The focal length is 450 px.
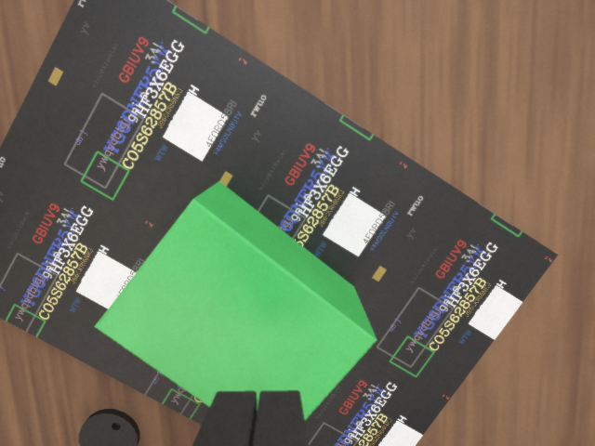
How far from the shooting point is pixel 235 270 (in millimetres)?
133

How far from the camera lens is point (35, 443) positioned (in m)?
0.211

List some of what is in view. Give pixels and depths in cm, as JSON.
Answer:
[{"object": "book", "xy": [303, 165], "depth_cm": 17.9}, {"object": "box", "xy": [239, 308], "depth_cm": 13.5}]

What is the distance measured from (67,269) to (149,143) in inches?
2.45

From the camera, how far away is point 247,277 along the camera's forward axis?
13.3 cm

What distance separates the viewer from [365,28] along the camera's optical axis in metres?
0.179

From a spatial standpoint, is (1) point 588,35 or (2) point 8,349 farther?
(2) point 8,349

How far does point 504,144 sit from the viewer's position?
0.620ft

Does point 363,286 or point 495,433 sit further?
point 495,433

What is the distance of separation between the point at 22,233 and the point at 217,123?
0.090 m

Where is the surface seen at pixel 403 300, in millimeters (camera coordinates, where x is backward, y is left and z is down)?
(-190, -45, 33)

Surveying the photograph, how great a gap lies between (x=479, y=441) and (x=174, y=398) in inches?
5.66

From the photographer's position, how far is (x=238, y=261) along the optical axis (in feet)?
0.435

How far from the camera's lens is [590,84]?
18.5 centimetres

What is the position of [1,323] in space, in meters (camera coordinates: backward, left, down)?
(-0.200, 0.130, 0.044)

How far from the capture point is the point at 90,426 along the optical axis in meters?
0.206

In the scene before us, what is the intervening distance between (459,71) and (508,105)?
0.081 ft
